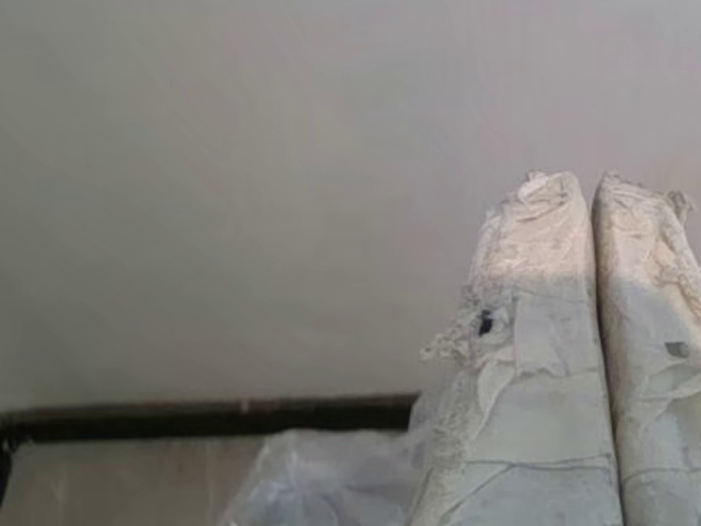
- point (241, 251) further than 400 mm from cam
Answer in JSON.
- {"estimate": true}
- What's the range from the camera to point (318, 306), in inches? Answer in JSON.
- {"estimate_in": 28.7}
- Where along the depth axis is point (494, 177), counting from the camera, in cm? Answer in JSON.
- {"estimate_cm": 59.3}
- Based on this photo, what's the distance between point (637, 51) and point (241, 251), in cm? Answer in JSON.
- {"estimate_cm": 31.1}
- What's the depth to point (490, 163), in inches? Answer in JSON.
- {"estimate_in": 23.0}
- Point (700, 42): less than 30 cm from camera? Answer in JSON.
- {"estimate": false}
